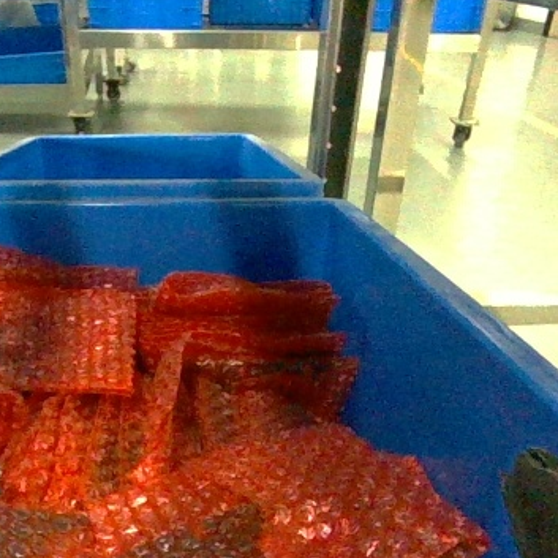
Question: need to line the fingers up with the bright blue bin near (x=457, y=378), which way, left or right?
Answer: Right.

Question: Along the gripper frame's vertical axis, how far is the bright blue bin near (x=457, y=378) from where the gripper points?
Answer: 98 mm down.

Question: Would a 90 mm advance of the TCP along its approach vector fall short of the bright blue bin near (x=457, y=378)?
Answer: Yes.

